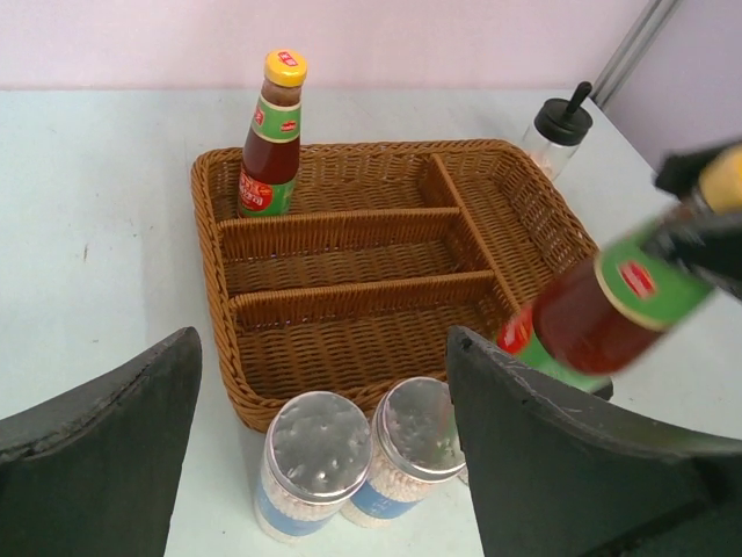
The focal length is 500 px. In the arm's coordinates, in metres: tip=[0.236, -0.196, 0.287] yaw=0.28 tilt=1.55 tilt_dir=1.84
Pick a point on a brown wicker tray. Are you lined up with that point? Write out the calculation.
Brown wicker tray: pixel (429, 232)
Going straight down, the gripper lands at: (274, 480)
Error right in the image ≈ 0.162 m
Error up in the image ≈ 0.299 m
Image right, in the arm's axes = (cos(yaw), sin(yaw)) = (cos(0.28), sin(0.28)) = (0.961, 0.276)
Image up, in the arm's axes = (-sin(yaw), cos(yaw)) = (-0.276, 0.961)
Move = error right × image right + error up × image up = 0.162 × (0.961, 0.276) + 0.299 × (-0.276, 0.961) = (0.073, 0.332) m
Goal = tip + move = (0.236, -0.196) + (0.073, 0.332) = (0.309, 0.136) m
Distance to move = √(0.073² + 0.332²) = 0.340 m
Lined up (within 0.02 m)? 0.340 ≥ 0.02, so no
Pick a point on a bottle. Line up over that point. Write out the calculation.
Bottle: pixel (269, 168)
Going straight down, the gripper lands at: (274, 480)
Error right in the image ≈ -0.019 m
Error up in the image ≈ 0.273 m
Image right, in the arm's axes = (cos(yaw), sin(yaw)) = (cos(0.28), sin(0.28)) = (0.961, 0.276)
Image up, in the arm's axes = (-sin(yaw), cos(yaw)) = (-0.276, 0.961)
Move = error right × image right + error up × image up = -0.019 × (0.961, 0.276) + 0.273 × (-0.276, 0.961) = (-0.094, 0.257) m
Goal = tip + move = (0.236, -0.196) + (-0.094, 0.257) = (0.142, 0.061) m
Distance to move = √((-0.094)² + 0.257²) = 0.274 m
Lined up to begin with (within 0.02 m)? 0.274 ≥ 0.02, so no
